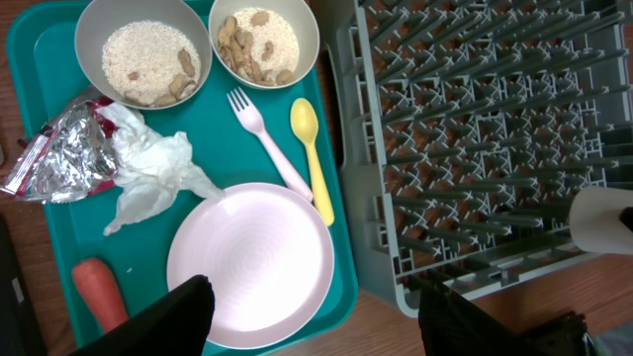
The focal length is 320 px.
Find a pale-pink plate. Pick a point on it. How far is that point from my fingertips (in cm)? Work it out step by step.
Where the fingertips would meet: at (314, 292), depth ≈ 9.5 cm
Pale-pink plate: at (253, 240), depth ≈ 37.6 cm
Forward = object depth − fingertip depth = 37.6 − 9.5 = 28.1 cm
Right of the fingertips ≈ -7.4 cm
Down from the fingertips ≈ 3.9 cm
Total distance = √(forward² + right² + down²) = √(28.1² + (-7.4)² + 3.9²) = 29.3 cm
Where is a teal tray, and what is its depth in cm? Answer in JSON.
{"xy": [229, 153], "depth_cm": 37.2}
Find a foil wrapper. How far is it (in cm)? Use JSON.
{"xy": [64, 169], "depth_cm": 29.8}
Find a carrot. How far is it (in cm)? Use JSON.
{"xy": [93, 277], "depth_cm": 30.6}
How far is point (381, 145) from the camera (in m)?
0.324
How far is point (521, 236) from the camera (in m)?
0.489
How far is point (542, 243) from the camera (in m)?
0.457
